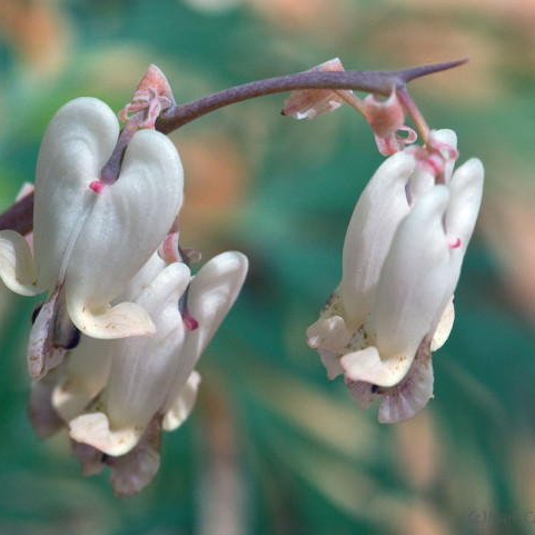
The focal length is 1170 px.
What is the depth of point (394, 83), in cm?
7.0
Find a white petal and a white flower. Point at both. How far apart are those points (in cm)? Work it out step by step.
White petal: pixel (124, 237), depth ≈ 7.3 cm
White flower: pixel (398, 281), depth ≈ 7.2 cm
Offset across the image ≈ 1.7 cm
Depth offset = 7.3 − 7.2 = 0.1 cm
Distance = √(offset across the image² + depth offset²) = √(1.7² + 0.1²) = 1.7 cm
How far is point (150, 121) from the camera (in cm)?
7.4
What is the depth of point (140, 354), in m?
0.081
